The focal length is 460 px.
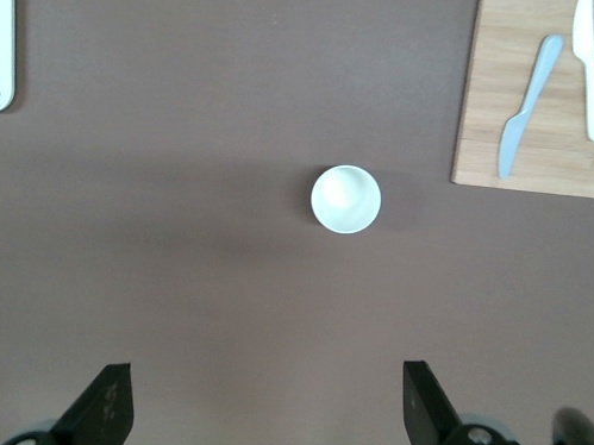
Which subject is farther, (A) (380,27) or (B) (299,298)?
(B) (299,298)

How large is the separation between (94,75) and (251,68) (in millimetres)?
201

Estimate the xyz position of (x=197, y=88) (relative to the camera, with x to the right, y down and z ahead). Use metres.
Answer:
(-0.125, -0.168, 0.569)

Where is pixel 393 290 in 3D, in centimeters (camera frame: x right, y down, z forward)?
(12.8, 9.0, 61.5)

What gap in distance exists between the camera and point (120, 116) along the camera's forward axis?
0.58m

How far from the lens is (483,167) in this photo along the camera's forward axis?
55.9 cm

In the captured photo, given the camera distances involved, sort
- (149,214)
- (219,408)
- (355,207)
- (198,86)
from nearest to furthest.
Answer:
(355,207)
(198,86)
(149,214)
(219,408)

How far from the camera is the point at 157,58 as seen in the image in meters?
0.56

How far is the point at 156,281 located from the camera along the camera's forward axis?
63.1cm

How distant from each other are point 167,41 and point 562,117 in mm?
487

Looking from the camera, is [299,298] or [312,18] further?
[299,298]

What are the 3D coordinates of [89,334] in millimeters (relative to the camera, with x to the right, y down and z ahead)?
(-292, 158, 655)

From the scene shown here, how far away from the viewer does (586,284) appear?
0.60m

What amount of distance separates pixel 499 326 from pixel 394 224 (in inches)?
7.87

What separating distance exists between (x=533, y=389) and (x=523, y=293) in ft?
0.47

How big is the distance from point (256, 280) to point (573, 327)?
425mm

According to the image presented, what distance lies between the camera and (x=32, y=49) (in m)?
0.57

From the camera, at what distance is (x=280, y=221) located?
1.977 feet

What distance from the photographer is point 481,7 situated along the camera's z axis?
1.705 feet

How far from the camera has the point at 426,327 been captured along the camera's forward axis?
624 mm

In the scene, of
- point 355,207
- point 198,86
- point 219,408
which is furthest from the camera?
point 219,408

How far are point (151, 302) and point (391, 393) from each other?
0.35 meters

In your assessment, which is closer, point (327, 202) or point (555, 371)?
point (327, 202)
